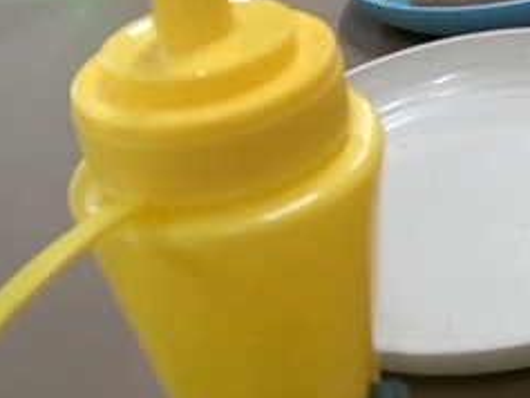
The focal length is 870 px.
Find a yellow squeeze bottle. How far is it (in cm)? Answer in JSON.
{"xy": [226, 133], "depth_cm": 9.7}
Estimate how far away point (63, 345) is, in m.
0.309
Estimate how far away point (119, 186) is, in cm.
10.1
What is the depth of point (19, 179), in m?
0.430
